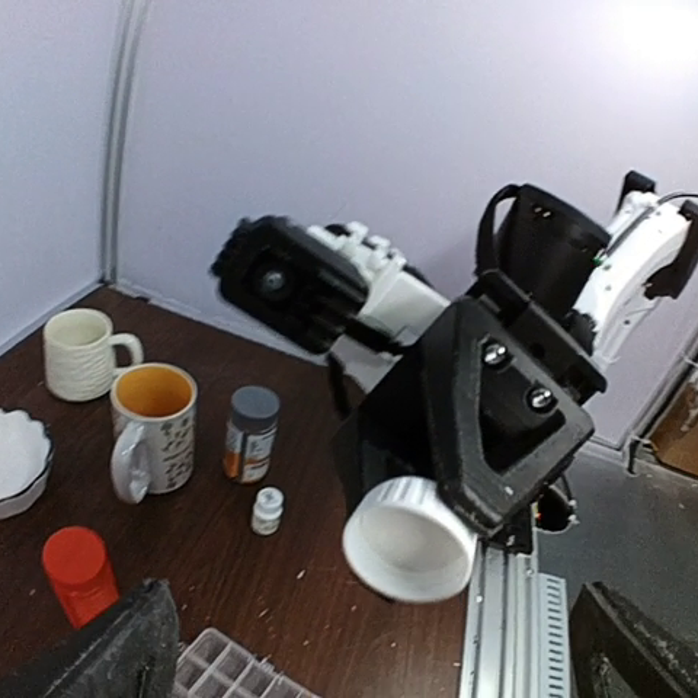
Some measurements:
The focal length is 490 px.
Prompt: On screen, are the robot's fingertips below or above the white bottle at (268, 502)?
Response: Below.

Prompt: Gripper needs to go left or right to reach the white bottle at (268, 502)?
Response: Left.

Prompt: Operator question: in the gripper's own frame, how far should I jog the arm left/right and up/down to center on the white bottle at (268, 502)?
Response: Left: 4 inches and down: 9 inches.

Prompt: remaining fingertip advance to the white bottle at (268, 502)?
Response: 12 inches.

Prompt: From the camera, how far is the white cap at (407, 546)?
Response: 4 inches.

